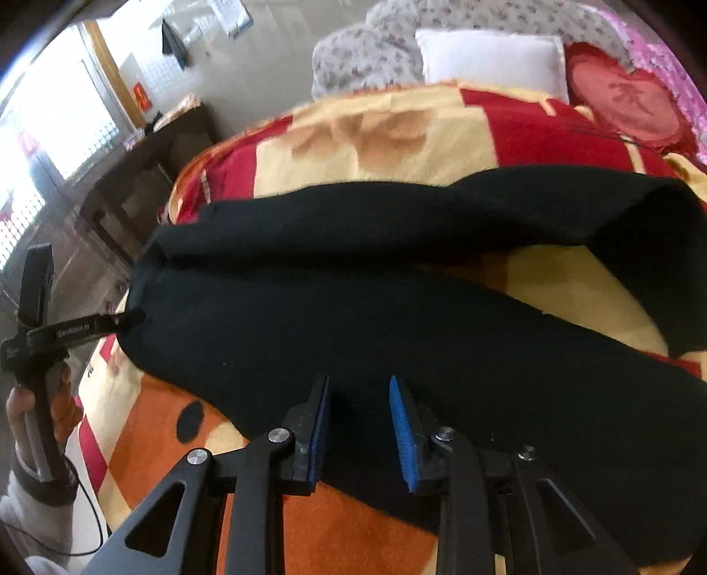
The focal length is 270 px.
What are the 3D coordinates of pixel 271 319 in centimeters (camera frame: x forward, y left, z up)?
(16.7, 5.3, -0.3)

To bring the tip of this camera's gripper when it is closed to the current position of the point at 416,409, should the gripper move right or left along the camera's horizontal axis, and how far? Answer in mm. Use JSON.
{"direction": "right", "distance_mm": 21}

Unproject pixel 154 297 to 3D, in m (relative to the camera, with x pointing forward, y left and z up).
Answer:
(0.238, 0.218, 0.019)

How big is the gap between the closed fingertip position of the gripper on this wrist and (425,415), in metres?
0.047

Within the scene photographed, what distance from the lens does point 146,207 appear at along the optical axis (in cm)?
161.6

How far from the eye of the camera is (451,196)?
0.130m

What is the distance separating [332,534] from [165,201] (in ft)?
8.320

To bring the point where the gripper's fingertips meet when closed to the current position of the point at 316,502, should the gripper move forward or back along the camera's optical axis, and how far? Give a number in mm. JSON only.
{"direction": "back", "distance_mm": 21}

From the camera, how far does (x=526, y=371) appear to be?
0.357 feet

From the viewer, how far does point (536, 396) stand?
3.97 inches

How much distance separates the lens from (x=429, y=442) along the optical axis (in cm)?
7.5

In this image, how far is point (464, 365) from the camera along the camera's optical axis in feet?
0.397

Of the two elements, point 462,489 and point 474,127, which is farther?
point 474,127

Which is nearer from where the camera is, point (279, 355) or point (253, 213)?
point (279, 355)

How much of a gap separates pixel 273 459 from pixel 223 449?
0.326 feet

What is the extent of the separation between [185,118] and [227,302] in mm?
1710

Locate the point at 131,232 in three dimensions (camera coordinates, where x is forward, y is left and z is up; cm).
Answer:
(101.2, 116.4, 42.4)

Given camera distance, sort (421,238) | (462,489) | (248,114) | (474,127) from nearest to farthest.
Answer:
1. (462,489)
2. (421,238)
3. (474,127)
4. (248,114)

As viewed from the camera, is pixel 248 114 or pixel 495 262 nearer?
pixel 495 262

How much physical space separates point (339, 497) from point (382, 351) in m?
0.076

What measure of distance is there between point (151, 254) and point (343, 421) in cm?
31.2

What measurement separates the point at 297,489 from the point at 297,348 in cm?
9.5

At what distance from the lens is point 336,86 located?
67.7 cm

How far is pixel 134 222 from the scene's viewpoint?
1013mm

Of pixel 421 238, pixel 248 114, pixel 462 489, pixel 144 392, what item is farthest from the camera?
pixel 248 114

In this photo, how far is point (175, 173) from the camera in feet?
5.551

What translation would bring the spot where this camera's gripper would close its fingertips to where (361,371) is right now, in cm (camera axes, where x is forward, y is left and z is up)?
(0.6, -0.2, 0.8)
